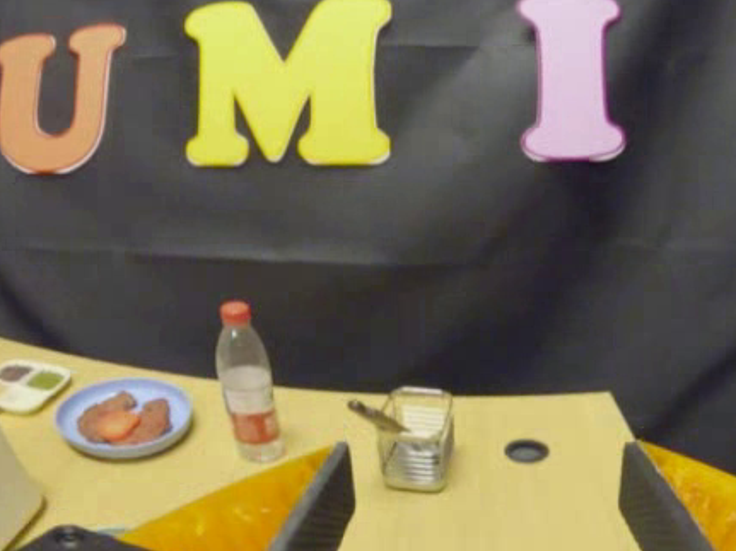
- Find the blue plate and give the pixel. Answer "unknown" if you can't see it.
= <123, 420>
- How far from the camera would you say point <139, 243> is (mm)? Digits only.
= 950
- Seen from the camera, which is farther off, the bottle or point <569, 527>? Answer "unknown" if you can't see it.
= bottle
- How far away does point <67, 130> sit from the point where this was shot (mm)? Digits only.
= 905
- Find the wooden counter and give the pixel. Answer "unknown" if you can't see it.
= <566, 538>
